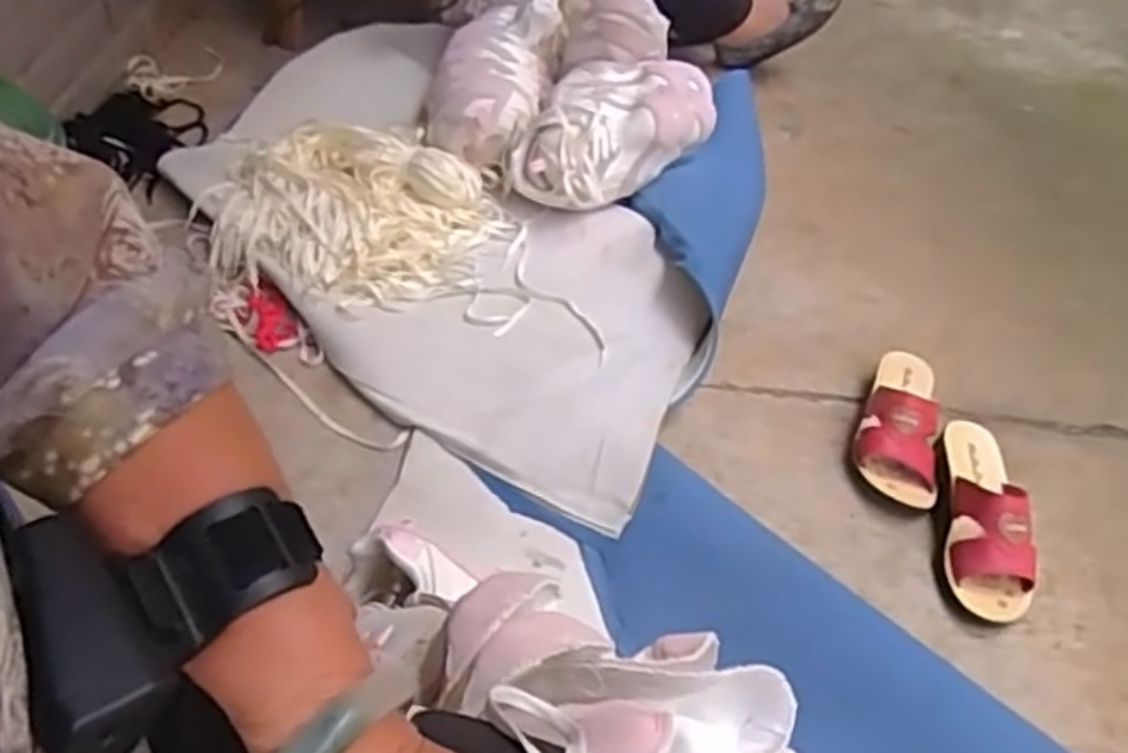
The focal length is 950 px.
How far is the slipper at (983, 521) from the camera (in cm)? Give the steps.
Opposite edges: (990, 431), (989, 623)
Physical span across the line of sight ≈ 19.8 cm
Apparent span = √((990 − 989)² + (623 − 431)²) = 192 px
Distance = focal length × physical span ÷ apparent span = 950 × 19.8 ÷ 192 = 98.0 cm
